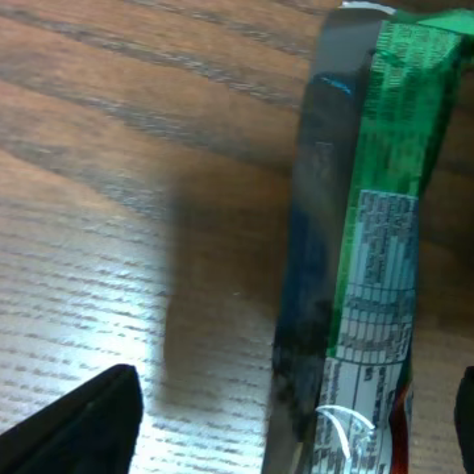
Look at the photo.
Q1. how far do my fingers have to go to hit the green packet, each way
(in centimeters) Number only. Positive means right and down and forward.
A1. 1.9, -6.8, 1.6

